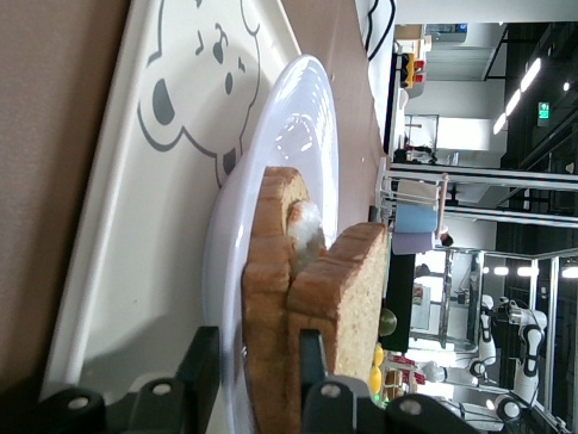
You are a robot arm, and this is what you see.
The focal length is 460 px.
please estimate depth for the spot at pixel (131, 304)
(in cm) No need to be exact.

Around 16 centimetres.

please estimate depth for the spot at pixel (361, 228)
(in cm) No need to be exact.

Around 26 centimetres.

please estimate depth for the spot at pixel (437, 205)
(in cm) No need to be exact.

Around 122 centimetres.

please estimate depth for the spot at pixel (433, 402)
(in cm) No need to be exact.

Around 11 centimetres.

